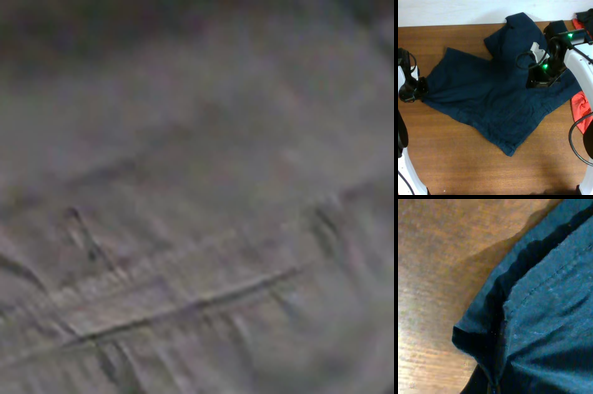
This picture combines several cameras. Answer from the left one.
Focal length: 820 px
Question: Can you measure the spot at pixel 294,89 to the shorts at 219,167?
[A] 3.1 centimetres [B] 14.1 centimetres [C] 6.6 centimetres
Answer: [A]

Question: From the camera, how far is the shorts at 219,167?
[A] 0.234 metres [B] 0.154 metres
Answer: [A]

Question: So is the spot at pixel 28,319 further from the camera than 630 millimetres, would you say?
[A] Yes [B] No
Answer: [B]

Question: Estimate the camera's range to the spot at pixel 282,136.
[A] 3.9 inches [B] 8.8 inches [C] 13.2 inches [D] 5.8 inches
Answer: [B]

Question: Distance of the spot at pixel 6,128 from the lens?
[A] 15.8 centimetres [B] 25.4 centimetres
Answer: [B]

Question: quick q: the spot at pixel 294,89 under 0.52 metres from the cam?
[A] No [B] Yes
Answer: [B]

